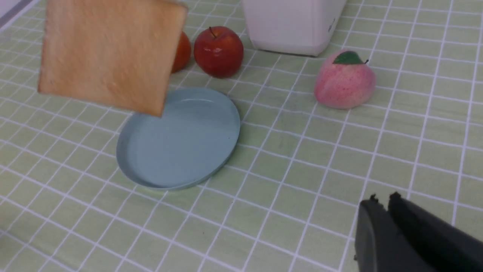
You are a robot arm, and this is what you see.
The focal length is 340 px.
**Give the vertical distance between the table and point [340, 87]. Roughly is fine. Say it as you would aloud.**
Six centimetres.

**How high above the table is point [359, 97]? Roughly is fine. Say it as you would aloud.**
Four centimetres.

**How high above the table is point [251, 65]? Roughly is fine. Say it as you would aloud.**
Zero centimetres.

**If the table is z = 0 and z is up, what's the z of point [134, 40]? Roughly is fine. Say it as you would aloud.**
Twenty-one centimetres.

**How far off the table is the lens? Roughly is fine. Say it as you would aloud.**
Thirty-eight centimetres.

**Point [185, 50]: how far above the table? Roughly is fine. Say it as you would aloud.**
Four centimetres.

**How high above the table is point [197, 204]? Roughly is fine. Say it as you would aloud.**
Zero centimetres.

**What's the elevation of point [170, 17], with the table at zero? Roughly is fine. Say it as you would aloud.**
Twenty-one centimetres.

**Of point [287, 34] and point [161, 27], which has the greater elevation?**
Point [161, 27].

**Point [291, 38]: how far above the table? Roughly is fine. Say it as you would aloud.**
Five centimetres.

